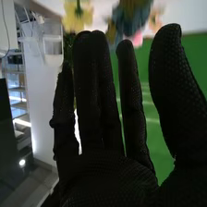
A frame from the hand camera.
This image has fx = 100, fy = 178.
Of the yellow flower @ (78,16) and the spot at pixel (45,111), which one is farther from the camera? Answer in a sentence. Answer: The spot at pixel (45,111) sits farther back.
Can you tell how far the spot at pixel (42,169) is from the camera, in metres? Answer in a sentence. Answer: It's about 3.33 m away.
The spot at pixel (35,164) is how far from the camera, in metres? Tell me briefly. Answer: Approximately 3.48 m.
